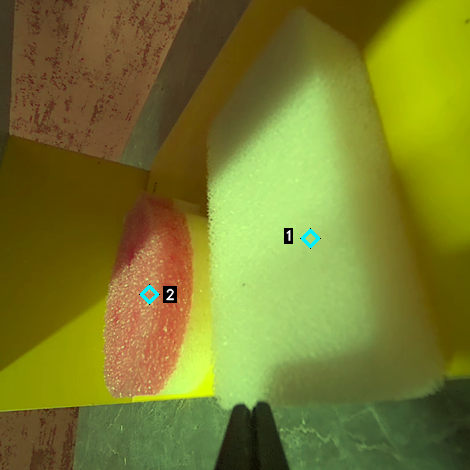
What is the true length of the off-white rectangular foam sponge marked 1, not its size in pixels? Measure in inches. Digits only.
4.2

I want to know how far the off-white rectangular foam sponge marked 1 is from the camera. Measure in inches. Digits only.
3.7

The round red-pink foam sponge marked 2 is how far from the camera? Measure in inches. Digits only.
6.5

